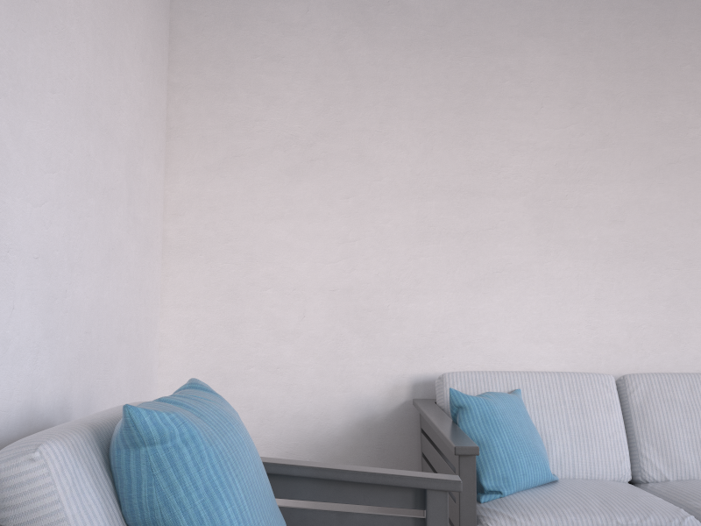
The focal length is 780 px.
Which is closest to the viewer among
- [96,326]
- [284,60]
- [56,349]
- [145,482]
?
[145,482]

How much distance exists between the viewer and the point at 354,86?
10.3ft

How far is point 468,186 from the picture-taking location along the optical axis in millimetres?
3143

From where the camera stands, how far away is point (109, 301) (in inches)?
87.0

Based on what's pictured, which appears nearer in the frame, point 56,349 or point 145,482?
point 145,482

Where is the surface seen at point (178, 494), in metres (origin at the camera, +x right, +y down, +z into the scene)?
(-0.27, 0.36, 1.21)

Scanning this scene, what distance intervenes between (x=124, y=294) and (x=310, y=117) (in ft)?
3.71

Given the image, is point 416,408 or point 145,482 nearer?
point 145,482

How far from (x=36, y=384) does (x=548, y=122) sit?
7.57ft

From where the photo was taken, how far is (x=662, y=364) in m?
3.14

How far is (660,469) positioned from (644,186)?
1111 millimetres

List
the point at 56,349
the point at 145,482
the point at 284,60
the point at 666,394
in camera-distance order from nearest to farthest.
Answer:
the point at 145,482 → the point at 56,349 → the point at 666,394 → the point at 284,60

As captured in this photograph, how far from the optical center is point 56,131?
1.70 meters

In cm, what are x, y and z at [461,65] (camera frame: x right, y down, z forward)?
(45, -81, 318)

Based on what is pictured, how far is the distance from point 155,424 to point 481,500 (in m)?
1.46

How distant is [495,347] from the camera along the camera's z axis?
3101 millimetres

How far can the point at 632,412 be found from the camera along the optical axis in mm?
2882

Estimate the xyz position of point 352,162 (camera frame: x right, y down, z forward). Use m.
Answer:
(0.01, -0.40, 3.12)

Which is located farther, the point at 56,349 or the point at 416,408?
the point at 416,408

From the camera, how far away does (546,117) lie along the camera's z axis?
10.5 feet

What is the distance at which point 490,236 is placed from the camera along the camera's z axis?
313 cm

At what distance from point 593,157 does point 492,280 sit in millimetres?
656

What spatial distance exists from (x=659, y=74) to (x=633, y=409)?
1377 mm
